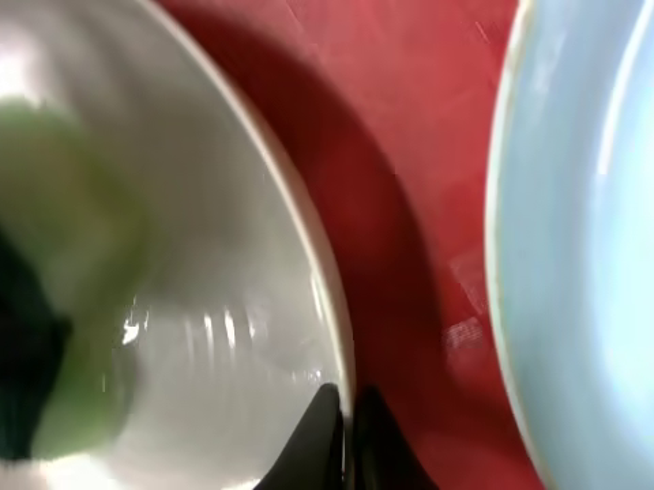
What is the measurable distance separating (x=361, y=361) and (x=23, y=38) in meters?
0.122

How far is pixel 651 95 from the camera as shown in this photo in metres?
0.059

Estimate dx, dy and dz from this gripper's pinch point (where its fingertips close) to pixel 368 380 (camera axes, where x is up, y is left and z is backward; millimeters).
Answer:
(3, -5, -6)

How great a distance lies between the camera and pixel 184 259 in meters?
0.114

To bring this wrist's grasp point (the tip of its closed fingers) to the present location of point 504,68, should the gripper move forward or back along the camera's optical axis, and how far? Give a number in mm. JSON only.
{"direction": "back", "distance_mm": 21}

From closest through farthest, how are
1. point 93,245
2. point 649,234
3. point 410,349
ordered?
point 649,234 → point 410,349 → point 93,245

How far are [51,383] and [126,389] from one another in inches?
0.77

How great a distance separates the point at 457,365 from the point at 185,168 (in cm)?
7.7

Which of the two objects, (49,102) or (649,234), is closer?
(649,234)

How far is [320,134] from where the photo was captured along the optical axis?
0.093 meters

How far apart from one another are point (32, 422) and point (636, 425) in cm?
14.5

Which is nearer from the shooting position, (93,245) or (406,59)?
(406,59)

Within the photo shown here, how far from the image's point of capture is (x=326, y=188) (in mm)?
95

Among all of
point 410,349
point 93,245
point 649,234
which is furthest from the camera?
point 93,245

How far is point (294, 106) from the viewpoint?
0.094 metres

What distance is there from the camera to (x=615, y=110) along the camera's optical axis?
0.198ft

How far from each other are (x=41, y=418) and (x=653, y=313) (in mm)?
148

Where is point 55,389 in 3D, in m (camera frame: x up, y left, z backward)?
(-0.041, 0.077, -0.128)

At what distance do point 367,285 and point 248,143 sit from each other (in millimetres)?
40

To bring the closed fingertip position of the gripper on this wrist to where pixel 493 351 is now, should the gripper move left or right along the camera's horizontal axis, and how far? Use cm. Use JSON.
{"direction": "right", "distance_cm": 2.9}

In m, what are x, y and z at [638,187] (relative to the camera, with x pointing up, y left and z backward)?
(0.008, -0.045, -0.062)

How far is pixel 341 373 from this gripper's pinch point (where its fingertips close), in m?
0.007

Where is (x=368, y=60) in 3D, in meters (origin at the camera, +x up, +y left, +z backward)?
(0.036, -0.008, -0.085)

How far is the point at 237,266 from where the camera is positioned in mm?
107

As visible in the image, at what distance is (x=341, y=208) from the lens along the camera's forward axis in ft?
0.310

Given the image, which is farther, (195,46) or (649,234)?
(195,46)

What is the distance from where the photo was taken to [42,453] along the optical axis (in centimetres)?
12.7
